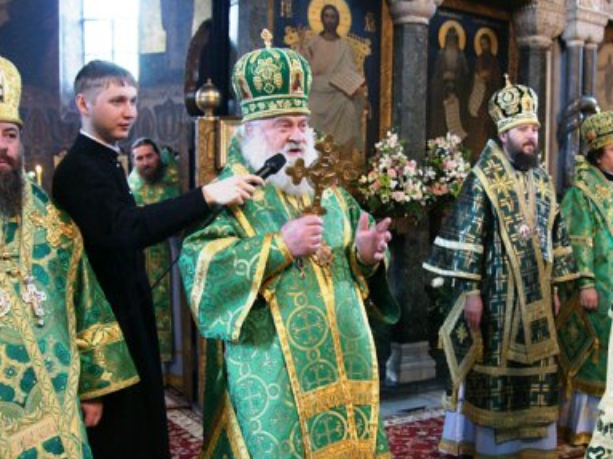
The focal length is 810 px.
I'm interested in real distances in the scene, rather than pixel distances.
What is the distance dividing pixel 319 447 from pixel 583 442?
3.37 metres

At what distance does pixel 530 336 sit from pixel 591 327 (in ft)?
2.71

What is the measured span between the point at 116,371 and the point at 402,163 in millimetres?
4483

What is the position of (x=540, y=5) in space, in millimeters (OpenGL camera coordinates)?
(2514, 2405, -8752)

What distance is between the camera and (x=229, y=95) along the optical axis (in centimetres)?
670

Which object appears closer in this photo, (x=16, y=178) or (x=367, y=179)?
(x=16, y=178)

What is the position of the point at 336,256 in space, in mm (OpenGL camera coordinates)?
(116, -104, -3089)

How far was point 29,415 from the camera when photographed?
8.70ft

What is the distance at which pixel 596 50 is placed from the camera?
9.35 m

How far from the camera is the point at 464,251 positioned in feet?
15.8

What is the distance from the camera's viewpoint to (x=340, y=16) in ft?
24.3

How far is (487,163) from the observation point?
4.93m

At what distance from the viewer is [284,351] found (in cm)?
290

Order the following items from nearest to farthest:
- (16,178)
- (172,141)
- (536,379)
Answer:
(16,178) → (536,379) → (172,141)

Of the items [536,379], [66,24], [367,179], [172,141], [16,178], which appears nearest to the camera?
[16,178]

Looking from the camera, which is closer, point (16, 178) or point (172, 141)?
point (16, 178)

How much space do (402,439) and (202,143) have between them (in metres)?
2.57

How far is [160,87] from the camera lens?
9838 millimetres

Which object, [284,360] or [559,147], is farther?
[559,147]

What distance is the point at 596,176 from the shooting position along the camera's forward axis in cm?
556

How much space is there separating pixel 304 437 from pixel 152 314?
3.14ft

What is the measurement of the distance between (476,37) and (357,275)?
602 centimetres

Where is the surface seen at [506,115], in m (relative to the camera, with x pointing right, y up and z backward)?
(1.22, 0.69, -4.92)
